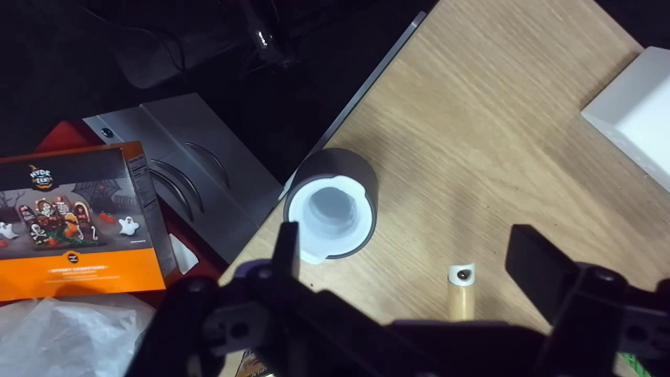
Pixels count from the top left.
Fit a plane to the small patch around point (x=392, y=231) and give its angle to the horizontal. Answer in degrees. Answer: 0
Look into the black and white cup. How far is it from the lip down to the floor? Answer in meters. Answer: 0.066
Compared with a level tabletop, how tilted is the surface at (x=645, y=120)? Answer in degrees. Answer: 6
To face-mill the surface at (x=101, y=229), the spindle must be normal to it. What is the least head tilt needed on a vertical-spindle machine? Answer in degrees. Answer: 2
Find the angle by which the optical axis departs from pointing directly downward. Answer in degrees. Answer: 20
